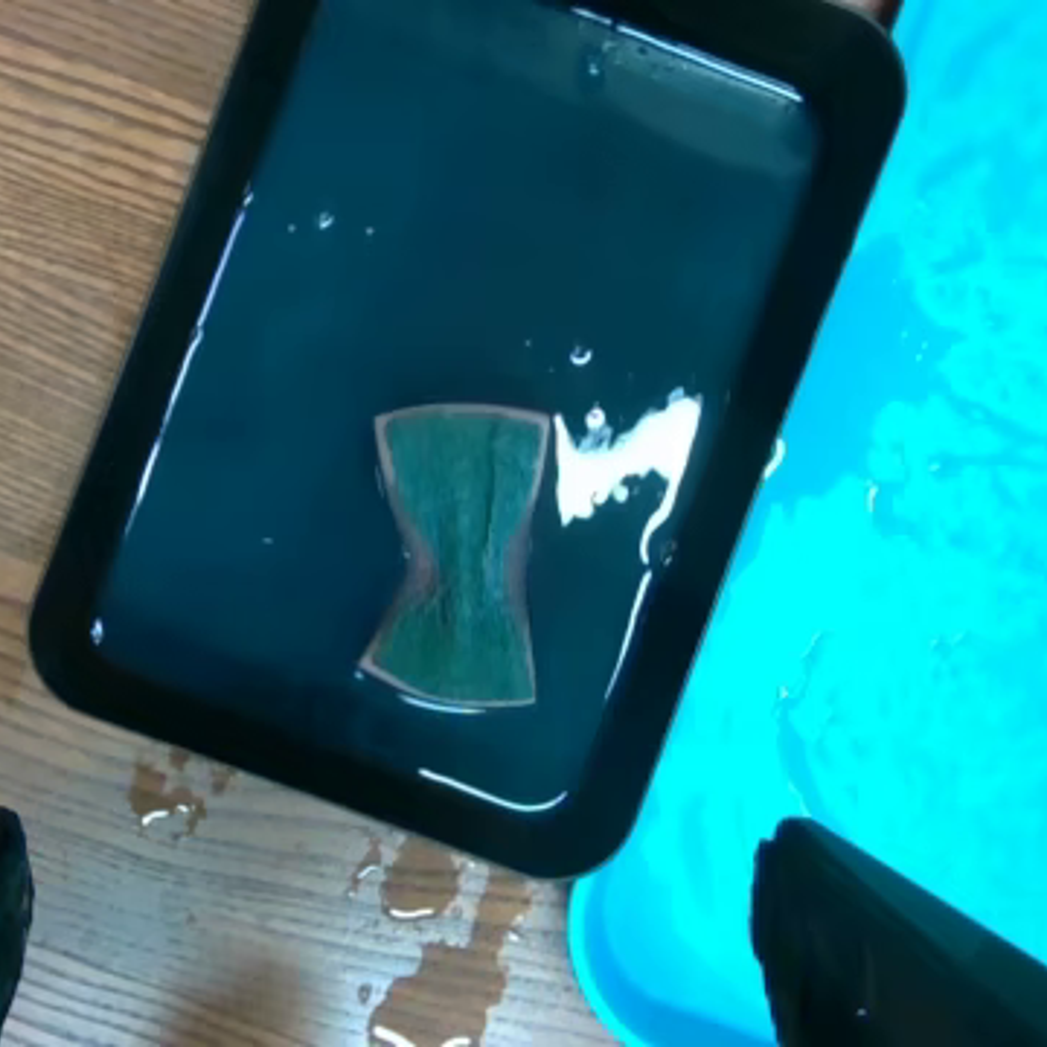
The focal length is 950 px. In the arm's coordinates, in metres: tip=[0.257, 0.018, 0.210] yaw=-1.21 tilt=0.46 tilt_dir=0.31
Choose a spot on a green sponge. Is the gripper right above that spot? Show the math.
Green sponge: at (460, 554)
Spot straight below the gripper: (377, 634)
Gap right in the picture ≈ 0.025 m
Gap up in the picture ≈ 0.025 m
Picture right, in the arm's axes = (cos(yaw), sin(yaw)) = (cos(-1.21), sin(-1.21)) = (0.353, -0.936)
Picture up, in the arm's axes = (-sin(yaw), cos(yaw)) = (0.936, 0.353)
Move = gap right × picture right + gap up × picture up = 0.025 × (0.353, -0.936) + 0.025 × (0.936, 0.353) = (0.032, -0.015) m
New position = tip + move = (0.257, 0.018) + (0.032, -0.015) = (0.289, 0.003) m
Distance to move = √(0.032² + (-0.015)²) = 0.035 m
Lined up (within 0.02 m)? 0.035 ≥ 0.02, so no
